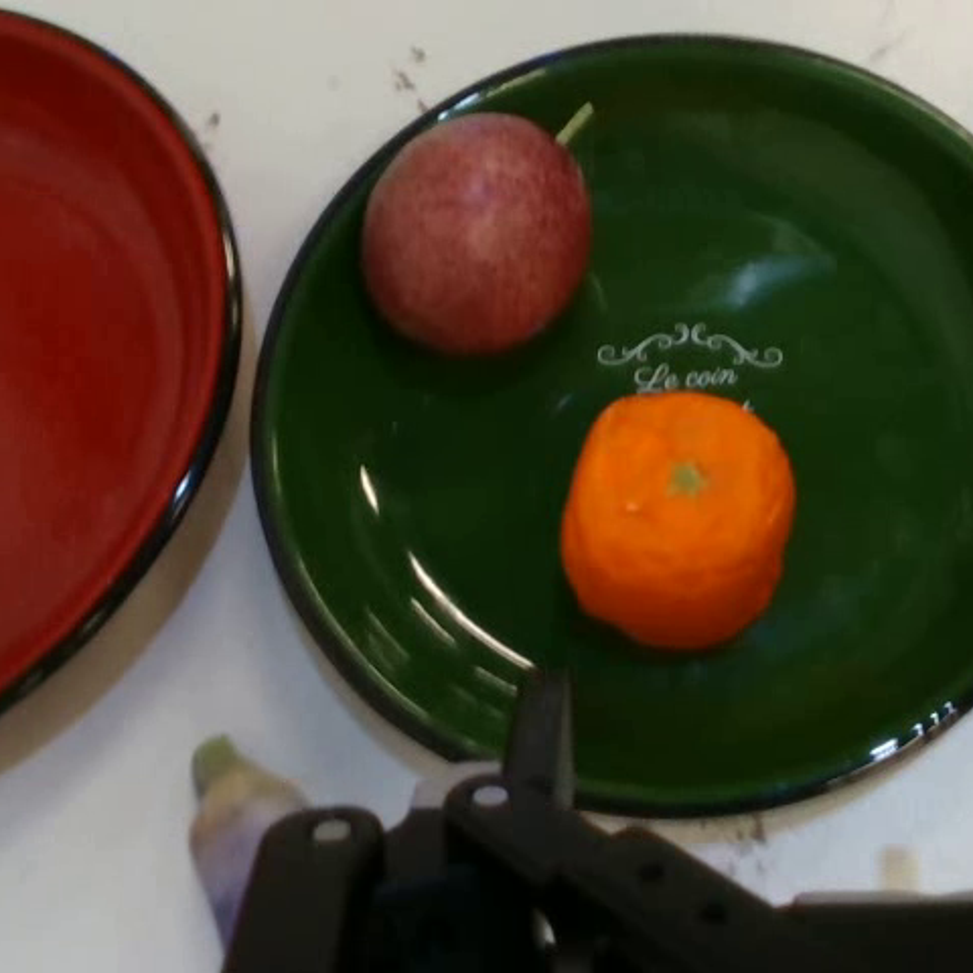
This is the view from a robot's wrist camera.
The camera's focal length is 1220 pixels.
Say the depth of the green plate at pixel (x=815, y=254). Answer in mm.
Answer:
approximately 364 mm
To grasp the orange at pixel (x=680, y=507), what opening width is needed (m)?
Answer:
approximately 0.054 m
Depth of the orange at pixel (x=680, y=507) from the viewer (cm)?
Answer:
approximately 29.2 cm
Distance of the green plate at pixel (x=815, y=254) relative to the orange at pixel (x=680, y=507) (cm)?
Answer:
approximately 11.3 cm
